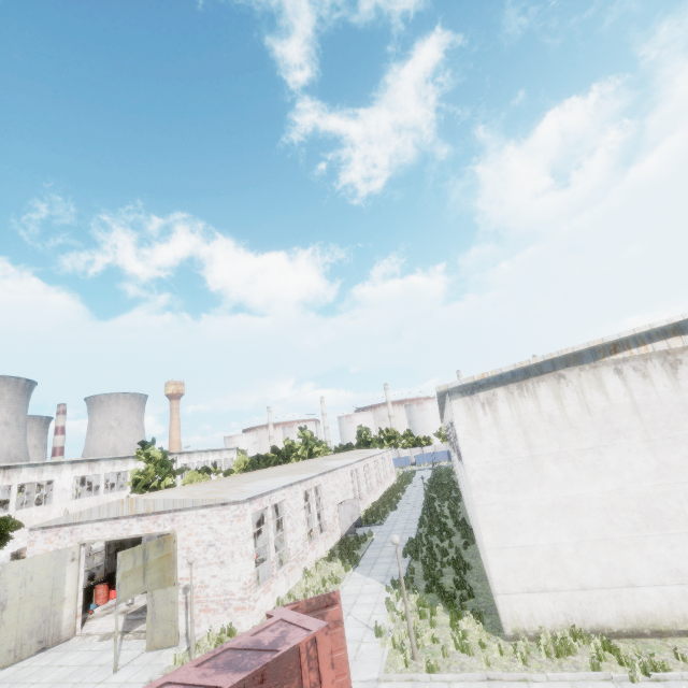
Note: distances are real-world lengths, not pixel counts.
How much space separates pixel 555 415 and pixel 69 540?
904 inches

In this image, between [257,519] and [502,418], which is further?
[257,519]

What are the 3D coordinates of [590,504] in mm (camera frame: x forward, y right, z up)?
(11023, 7906, -5150)

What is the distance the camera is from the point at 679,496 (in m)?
10.5

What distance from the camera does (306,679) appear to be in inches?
253

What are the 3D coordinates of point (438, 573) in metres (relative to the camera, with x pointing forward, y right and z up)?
(15.87, 4.34, -10.59)

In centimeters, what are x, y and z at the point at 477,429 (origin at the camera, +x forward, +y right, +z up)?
(1241, 483, -308)

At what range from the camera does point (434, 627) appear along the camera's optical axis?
12102 mm

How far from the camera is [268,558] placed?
1688 cm

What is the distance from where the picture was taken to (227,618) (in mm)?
14328

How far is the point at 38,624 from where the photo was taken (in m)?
15.1

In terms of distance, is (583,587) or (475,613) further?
(475,613)

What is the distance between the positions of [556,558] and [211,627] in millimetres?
13227

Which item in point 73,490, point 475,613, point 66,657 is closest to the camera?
point 475,613

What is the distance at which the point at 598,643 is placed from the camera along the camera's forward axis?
9.72 m

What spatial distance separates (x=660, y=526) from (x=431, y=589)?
8.92 m

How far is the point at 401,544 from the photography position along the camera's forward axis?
22.3 metres

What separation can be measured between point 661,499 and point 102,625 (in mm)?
24099

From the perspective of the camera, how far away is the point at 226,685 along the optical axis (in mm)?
5605

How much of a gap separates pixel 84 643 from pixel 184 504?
732 cm

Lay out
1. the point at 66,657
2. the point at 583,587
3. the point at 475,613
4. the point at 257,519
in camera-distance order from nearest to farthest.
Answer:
the point at 583,587 → the point at 475,613 → the point at 66,657 → the point at 257,519

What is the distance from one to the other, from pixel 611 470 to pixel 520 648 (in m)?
6.06

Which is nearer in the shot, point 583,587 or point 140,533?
point 583,587
